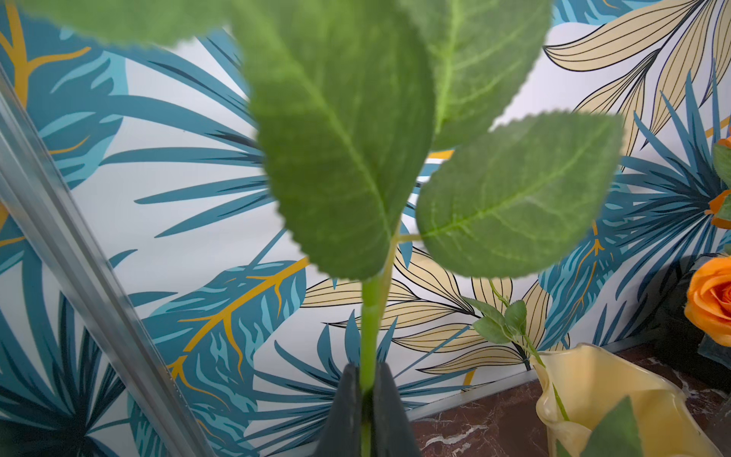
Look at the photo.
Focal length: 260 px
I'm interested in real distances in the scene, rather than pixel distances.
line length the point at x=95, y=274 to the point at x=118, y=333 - 3 in
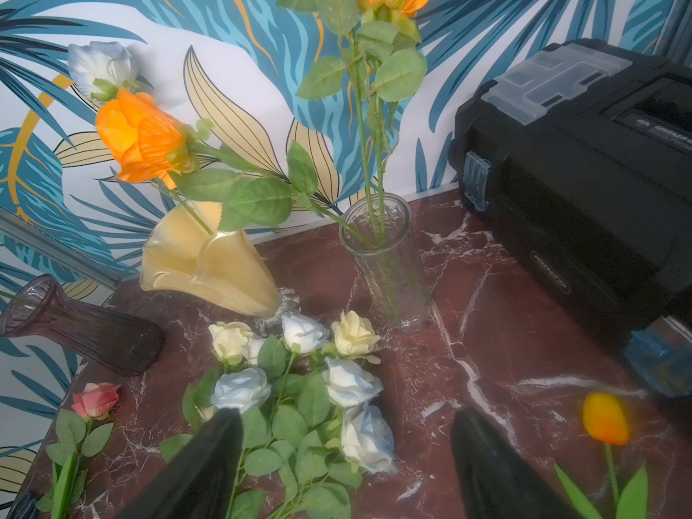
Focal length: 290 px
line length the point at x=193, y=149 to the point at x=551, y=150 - 14 in
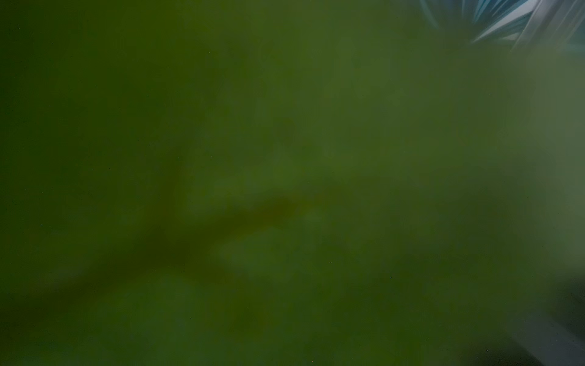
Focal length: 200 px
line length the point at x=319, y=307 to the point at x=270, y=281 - 1 in
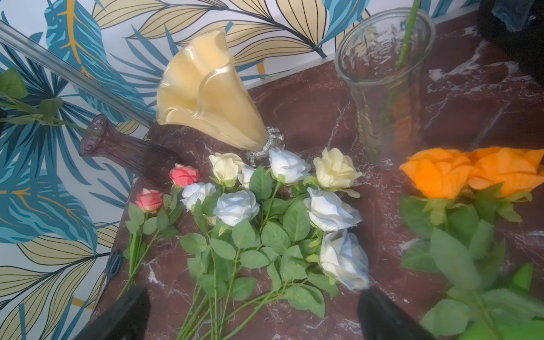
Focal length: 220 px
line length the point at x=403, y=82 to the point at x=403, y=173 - 7 in
